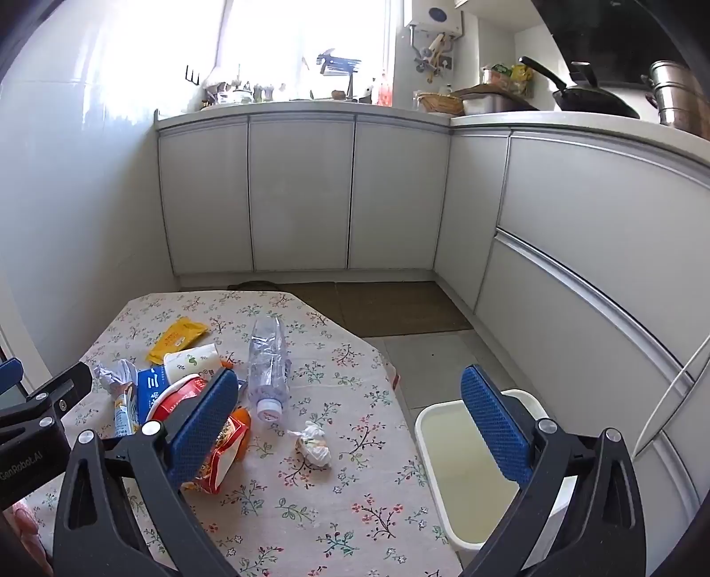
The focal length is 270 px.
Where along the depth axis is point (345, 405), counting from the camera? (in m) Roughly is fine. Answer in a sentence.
Point (345, 405) is at a depth of 0.36 m.
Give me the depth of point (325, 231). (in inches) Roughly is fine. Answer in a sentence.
The camera is separated from point (325, 231) by 42 in.
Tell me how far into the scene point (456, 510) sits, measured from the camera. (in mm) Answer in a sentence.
Looking through the camera, point (456, 510) is about 351 mm away.
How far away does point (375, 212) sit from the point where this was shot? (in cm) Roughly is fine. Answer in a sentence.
Point (375, 212) sits 107 cm from the camera.
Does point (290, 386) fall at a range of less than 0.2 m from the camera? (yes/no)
No.
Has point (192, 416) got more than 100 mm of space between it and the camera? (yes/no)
No.
